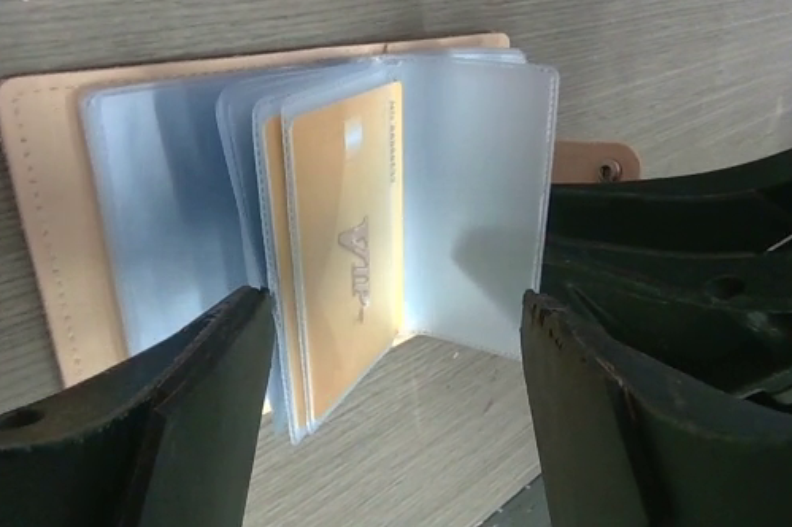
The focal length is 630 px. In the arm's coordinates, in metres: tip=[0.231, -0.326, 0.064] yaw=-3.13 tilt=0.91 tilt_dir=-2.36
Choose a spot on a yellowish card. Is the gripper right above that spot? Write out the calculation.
Yellowish card: pixel (342, 146)
Going straight down, the gripper lands at: (333, 277)
Error right in the picture ~ 0.003 m
Error up in the picture ~ 0.034 m
Picture right, in the arm's axes = (cos(yaw), sin(yaw)) = (cos(-3.13), sin(-3.13)) = (-1.000, -0.012)
Picture up, in the arm's axes = (-sin(yaw), cos(yaw)) = (0.012, -1.000)
Move = error right * picture right + error up * picture up = 0.003 * (-1.000, -0.012) + 0.034 * (0.012, -1.000) = (-0.003, -0.034) m
Goal = tip + move = (0.231, -0.326) + (-0.003, -0.034) = (0.228, -0.360) m
Distance to move = sqrt((-0.003)**2 + (-0.034)**2) = 0.034 m
Lined up (within 0.02 m)? 0.034 >= 0.02, so no
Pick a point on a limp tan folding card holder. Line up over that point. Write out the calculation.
Limp tan folding card holder: pixel (35, 107)
Going straight down, the gripper lands at: (333, 277)
Error right in the picture ~ -0.058 m
Error up in the picture ~ 0.047 m
Picture right, in the arm's axes = (cos(yaw), sin(yaw)) = (cos(-3.13), sin(-3.13)) = (-1.000, -0.012)
Picture up, in the arm's axes = (-sin(yaw), cos(yaw)) = (0.012, -1.000)
Move = error right * picture right + error up * picture up = -0.058 * (-1.000, -0.012) + 0.047 * (0.012, -1.000) = (0.059, -0.046) m
Goal = tip + move = (0.231, -0.326) + (0.059, -0.046) = (0.290, -0.372) m
Distance to move = sqrt(0.059**2 + (-0.046)**2) = 0.075 m
Lined up before the move (within 0.02 m)? 0.075 >= 0.02, so no
